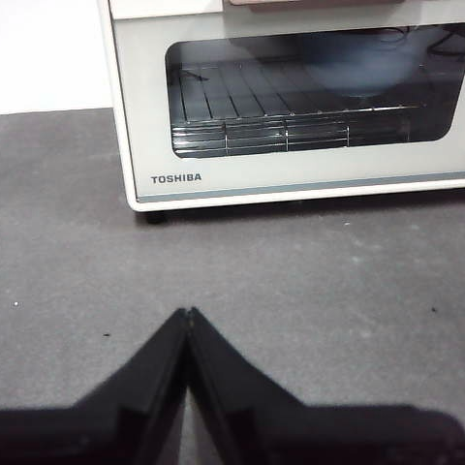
| required lateral move for the blue bowl at pixel <363, 68> | right |
| in-hand camera vertical offset from the gripper axis to the blue bowl at pixel <363, 68> | up: 72 mm |
| the blue bowl at pixel <363, 68> approach depth from the fingertips | 233 mm |
